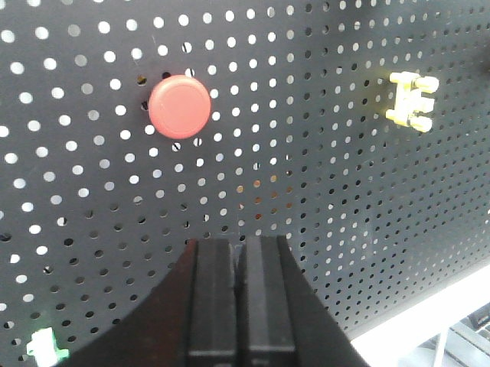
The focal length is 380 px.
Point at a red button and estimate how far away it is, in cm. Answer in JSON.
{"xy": [181, 106], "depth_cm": 22.5}
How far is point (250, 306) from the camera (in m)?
0.080
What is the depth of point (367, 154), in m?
0.352
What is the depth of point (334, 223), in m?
0.365
